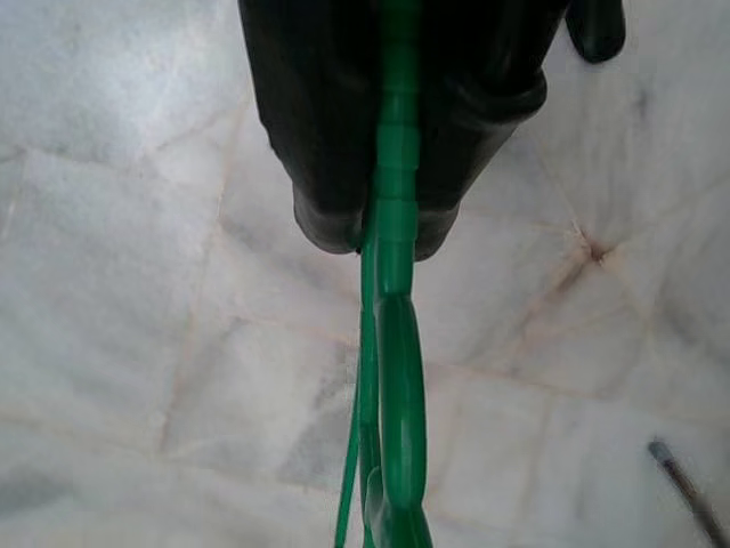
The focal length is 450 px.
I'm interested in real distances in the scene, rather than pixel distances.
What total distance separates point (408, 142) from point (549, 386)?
0.705 m

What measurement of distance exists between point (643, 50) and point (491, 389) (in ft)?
1.686

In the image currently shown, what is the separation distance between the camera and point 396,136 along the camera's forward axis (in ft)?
0.198

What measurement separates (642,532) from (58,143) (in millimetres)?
1140

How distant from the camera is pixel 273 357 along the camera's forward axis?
2.105 ft

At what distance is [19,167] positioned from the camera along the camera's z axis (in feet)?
2.020

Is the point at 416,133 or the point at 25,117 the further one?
the point at 25,117

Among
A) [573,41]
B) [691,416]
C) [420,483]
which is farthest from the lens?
[691,416]

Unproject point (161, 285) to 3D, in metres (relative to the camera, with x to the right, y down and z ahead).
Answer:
(-0.277, 0.011, 0.625)

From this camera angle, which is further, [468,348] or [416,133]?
[468,348]

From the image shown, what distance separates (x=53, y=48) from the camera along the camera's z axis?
0.598 metres

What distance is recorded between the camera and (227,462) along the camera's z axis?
66.9 cm

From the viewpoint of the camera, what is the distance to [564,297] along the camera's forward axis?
25.72 inches

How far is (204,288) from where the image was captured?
24.69 inches

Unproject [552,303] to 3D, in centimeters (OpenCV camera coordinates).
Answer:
(27.8, 3.6, 65.3)

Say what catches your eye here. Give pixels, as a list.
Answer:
- green plastic hanger [389,378]

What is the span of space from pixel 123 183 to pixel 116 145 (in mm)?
50

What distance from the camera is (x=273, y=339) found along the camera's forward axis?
2.091 feet
